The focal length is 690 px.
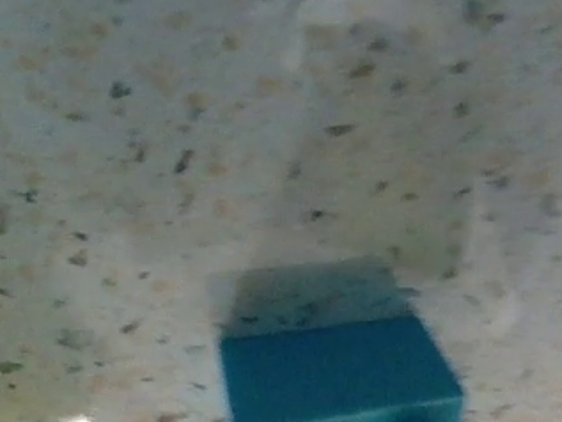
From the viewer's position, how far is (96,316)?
95mm

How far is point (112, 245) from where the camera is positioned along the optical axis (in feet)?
0.299

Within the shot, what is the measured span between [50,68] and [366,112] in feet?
0.123

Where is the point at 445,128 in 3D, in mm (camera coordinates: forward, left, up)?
(92, -22, 11)

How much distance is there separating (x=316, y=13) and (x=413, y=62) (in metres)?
0.014

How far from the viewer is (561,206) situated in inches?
3.98

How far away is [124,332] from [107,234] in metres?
0.015

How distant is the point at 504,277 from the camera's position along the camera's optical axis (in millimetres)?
105

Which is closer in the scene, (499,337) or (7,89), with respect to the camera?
(7,89)

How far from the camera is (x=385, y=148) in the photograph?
9.2cm

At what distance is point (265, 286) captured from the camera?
0.098 metres

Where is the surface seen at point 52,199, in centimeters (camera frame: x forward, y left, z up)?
(8.7, 2.7, 0.1)

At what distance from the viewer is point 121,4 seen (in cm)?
7.9

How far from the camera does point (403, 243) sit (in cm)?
9.9

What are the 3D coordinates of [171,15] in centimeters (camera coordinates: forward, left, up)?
(8.0, 1.2, 2.2)

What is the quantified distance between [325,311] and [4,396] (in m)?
0.046

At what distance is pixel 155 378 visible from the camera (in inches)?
4.00

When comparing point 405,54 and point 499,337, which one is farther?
point 499,337

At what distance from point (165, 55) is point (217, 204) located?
20 millimetres

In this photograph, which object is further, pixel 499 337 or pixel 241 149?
pixel 499 337
